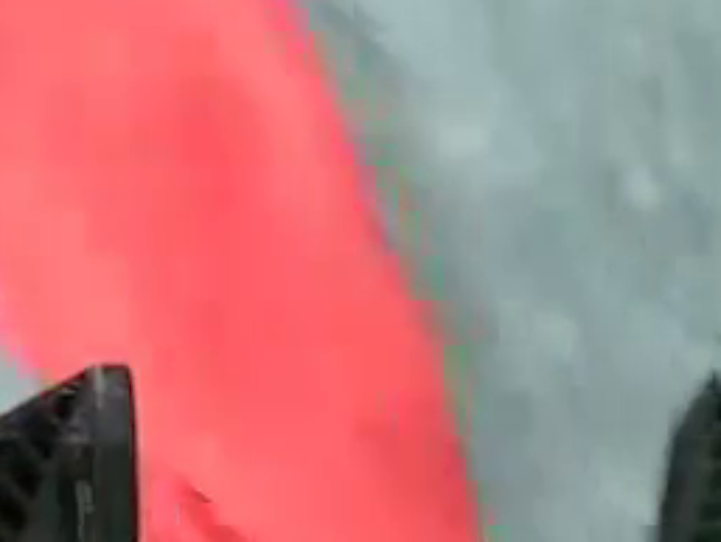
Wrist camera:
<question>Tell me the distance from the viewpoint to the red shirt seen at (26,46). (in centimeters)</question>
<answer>28.1 cm.</answer>
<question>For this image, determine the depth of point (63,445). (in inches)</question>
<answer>4.6 in.</answer>
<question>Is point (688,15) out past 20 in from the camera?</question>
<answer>No.</answer>
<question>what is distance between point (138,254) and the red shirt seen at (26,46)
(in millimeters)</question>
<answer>54 mm.</answer>
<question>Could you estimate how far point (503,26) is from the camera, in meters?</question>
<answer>0.303 m.</answer>
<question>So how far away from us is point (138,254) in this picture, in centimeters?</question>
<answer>28.9 cm.</answer>
